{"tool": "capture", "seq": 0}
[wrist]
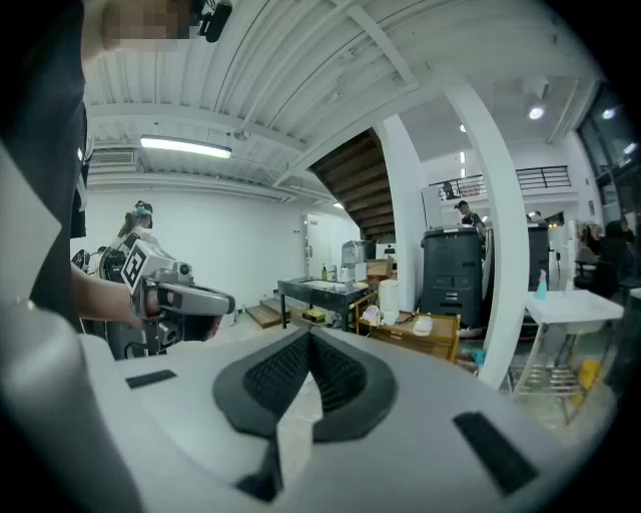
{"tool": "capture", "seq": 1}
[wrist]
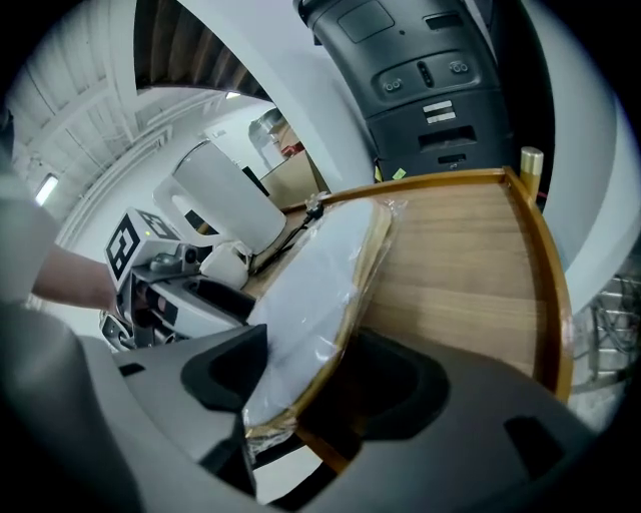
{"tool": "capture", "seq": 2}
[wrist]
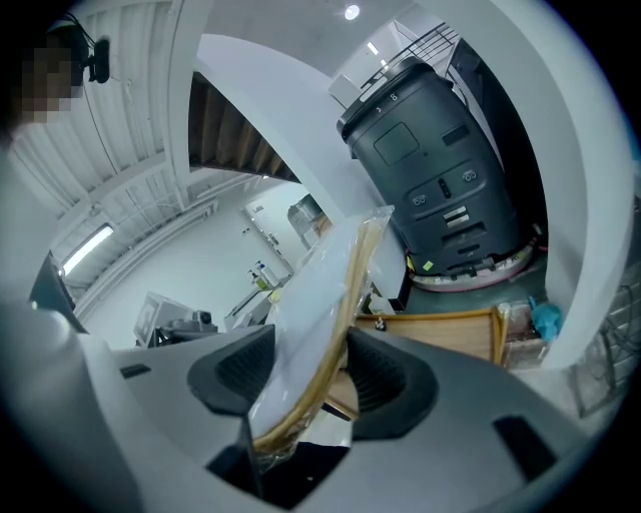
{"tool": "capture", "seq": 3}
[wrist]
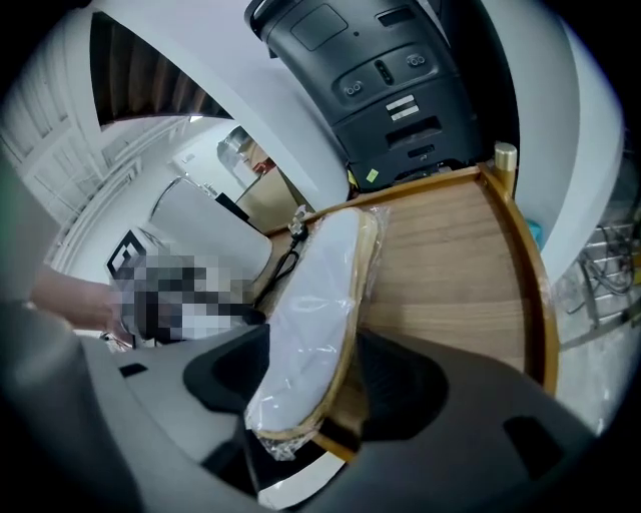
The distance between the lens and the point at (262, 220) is 3 feet.
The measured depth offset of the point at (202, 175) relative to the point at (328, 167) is 6 feet.
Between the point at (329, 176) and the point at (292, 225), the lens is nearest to the point at (292, 225).
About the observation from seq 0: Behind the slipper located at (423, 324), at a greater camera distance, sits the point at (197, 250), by 6 feet.
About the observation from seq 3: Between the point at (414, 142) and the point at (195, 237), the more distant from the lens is the point at (414, 142).
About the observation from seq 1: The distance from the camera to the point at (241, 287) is 1 foot.
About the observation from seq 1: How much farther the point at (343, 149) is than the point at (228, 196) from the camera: 1 foot.
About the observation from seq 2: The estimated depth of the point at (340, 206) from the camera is 2 feet.
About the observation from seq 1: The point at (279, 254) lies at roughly 1 foot from the camera.
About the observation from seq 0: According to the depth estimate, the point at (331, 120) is 5 feet from the camera.
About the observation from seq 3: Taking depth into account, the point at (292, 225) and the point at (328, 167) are 2 feet apart.
